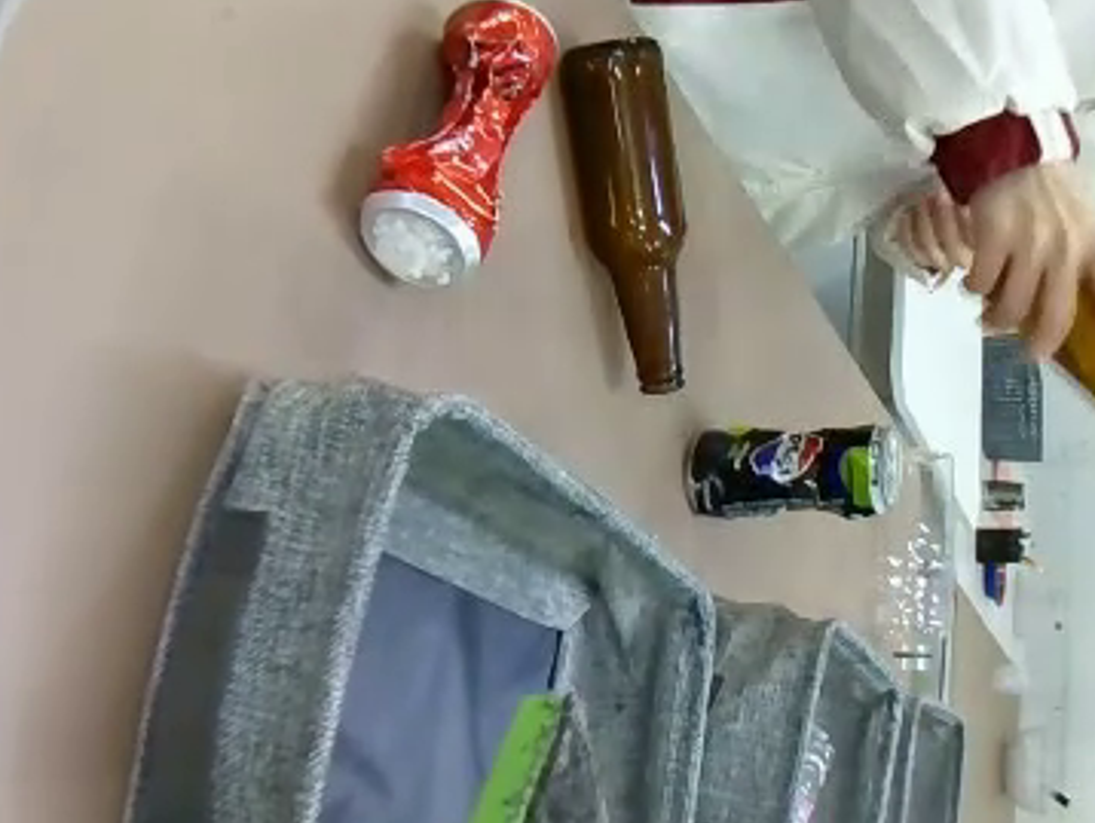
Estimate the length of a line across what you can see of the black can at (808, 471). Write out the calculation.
True size ≈ 13.6 cm
Edges: (686, 471), (900, 471)
Apparent size = 900 - 686 = 214 px
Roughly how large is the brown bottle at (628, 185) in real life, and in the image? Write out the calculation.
True size ≈ 19.1 cm
Edges: (607, 44), (659, 392)
Apparent size = √((659 - 607)² + (392 - 44)²) = 352 px
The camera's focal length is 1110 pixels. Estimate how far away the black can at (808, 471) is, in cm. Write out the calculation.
Distance from the camera = focal length · true size / apparent size = 1110 · 13.6 / 214 = 70.5 cm
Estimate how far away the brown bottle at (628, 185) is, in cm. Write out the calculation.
Distance from the camera = focal length · true size / apparent size = 1110 · 19.1 / 352 = 60.2 cm
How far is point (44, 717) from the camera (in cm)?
28.1
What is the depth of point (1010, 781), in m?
2.701
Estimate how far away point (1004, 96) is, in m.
0.618
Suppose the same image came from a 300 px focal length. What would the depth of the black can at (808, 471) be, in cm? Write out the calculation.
Distance from the camera = focal length · true size / apparent size = 300 · 13.6 / 214 = 19.1 cm
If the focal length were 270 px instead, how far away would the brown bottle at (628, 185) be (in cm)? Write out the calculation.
Distance from the camera = focal length · true size / apparent size = 270 · 19.1 / 352 = 14.7 cm
